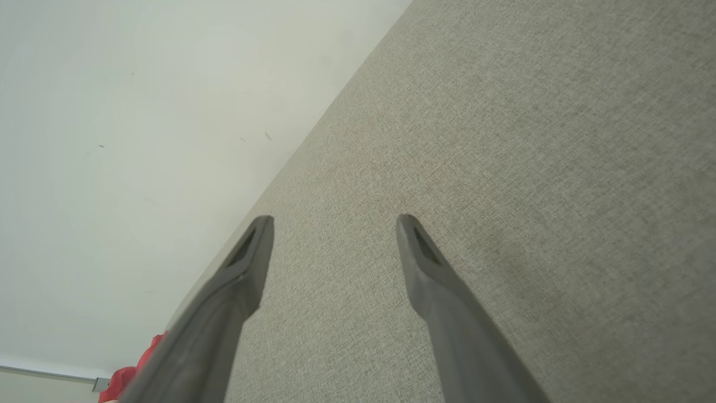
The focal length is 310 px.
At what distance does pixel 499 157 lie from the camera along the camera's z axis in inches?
6.25

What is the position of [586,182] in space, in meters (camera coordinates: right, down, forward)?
(0.092, -0.008, 0.127)

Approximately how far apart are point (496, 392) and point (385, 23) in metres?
0.532

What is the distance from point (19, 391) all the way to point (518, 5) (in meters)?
1.376

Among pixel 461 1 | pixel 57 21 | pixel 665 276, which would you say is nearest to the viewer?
pixel 665 276

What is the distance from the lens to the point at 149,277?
2.396 ft

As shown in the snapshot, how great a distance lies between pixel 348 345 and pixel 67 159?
635 mm

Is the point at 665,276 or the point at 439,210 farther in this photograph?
the point at 439,210

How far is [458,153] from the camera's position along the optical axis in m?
0.178

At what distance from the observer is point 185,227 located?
2.159ft

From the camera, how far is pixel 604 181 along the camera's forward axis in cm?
12.2

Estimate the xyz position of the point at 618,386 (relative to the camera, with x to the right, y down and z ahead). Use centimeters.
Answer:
(8.3, 5.9, 10.0)

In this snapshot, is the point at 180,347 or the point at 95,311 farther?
the point at 95,311

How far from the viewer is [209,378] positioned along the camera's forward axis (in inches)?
2.40

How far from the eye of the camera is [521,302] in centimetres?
13.0

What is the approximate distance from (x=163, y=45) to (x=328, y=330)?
0.486 meters

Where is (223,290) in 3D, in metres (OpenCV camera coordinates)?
(-0.033, 0.022, 0.075)

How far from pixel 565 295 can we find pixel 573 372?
26 mm

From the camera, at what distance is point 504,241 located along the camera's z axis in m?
0.143

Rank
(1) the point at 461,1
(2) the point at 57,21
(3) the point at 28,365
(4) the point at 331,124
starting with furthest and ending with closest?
(3) the point at 28,365 > (2) the point at 57,21 > (4) the point at 331,124 > (1) the point at 461,1

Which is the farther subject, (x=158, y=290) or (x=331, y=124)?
(x=158, y=290)

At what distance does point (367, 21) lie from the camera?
0.477 metres

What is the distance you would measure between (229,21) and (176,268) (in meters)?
0.573
